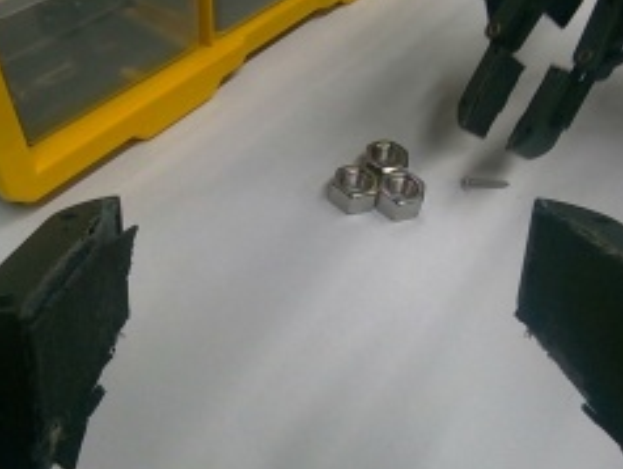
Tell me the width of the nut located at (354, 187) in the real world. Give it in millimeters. Around 22 mm across.
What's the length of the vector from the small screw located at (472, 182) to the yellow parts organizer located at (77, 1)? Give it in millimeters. Straight line: 199 mm.
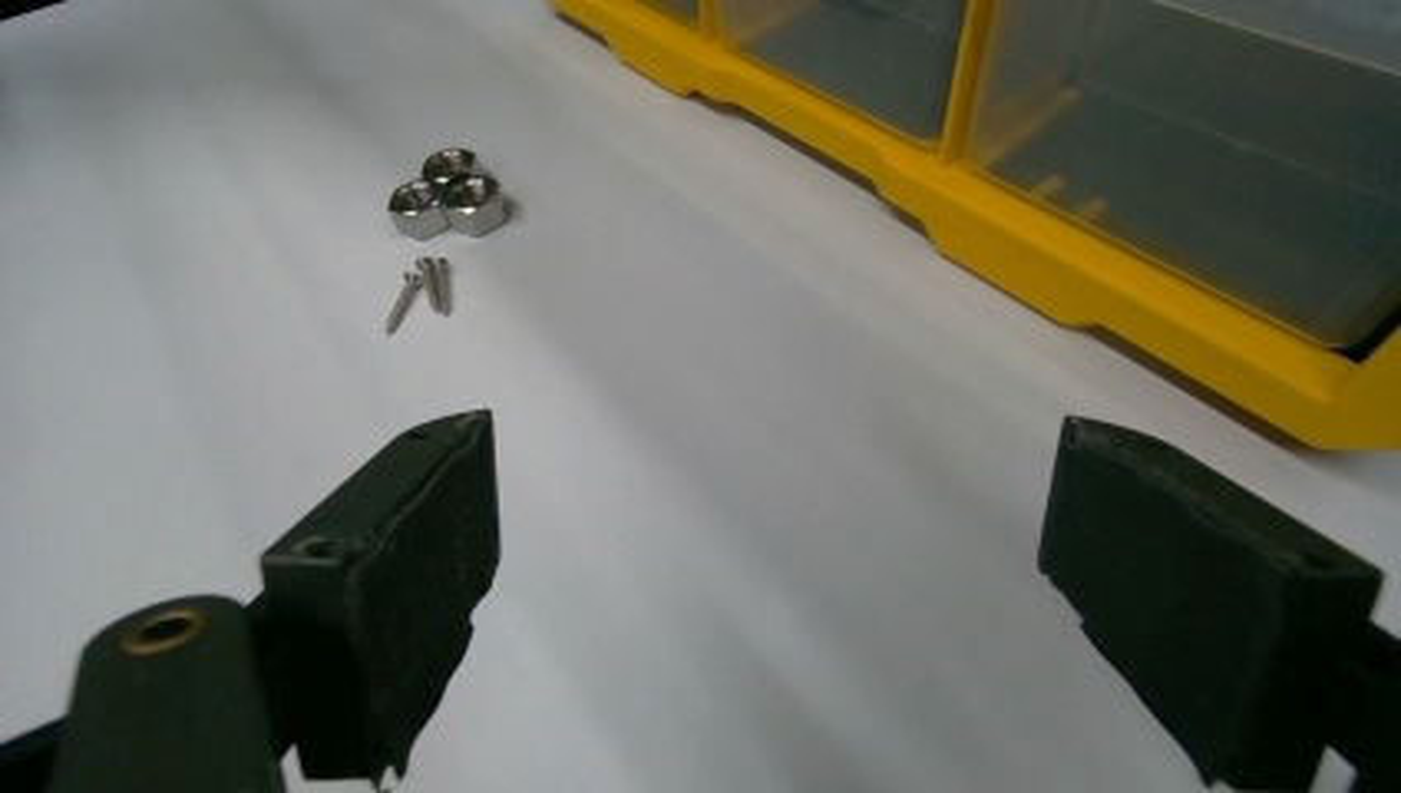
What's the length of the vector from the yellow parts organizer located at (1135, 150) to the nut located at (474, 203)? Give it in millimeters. Straight line: 212 mm.
